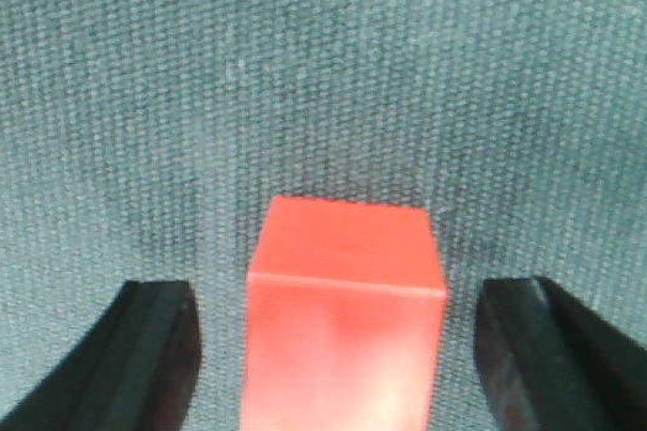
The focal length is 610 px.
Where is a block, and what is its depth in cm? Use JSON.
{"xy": [345, 319], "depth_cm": 10.2}
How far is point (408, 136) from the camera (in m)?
0.123
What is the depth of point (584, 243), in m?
0.130
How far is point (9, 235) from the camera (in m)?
0.133
